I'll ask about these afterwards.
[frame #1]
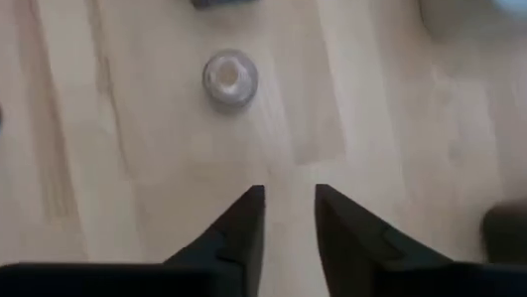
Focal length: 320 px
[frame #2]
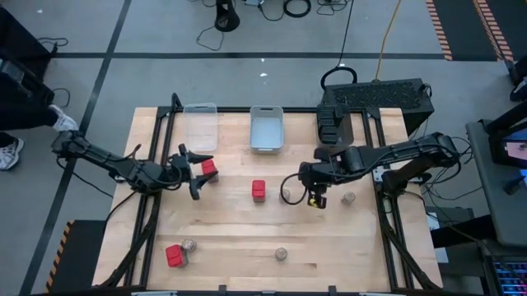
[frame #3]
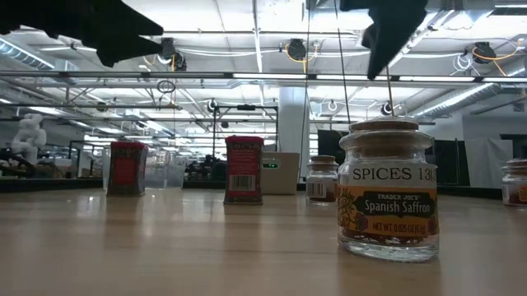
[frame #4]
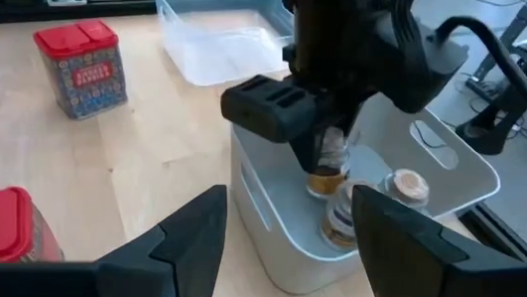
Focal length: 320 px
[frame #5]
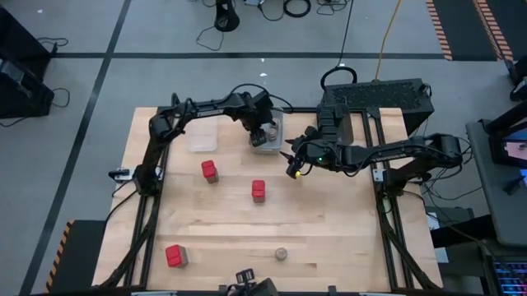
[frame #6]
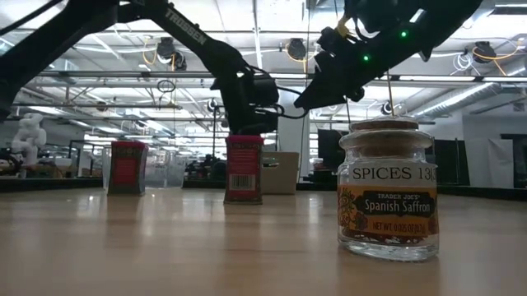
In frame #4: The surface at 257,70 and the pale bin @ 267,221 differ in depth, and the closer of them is the pale bin @ 267,221.
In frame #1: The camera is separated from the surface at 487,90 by 29.6 centimeters.
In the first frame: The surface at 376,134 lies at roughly 28.7 centimeters from the camera.
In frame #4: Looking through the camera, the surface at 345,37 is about 20.2 centimeters away.
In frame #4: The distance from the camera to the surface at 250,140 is 28.4 centimeters.
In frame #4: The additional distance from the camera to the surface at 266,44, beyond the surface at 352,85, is 20.7 centimeters.
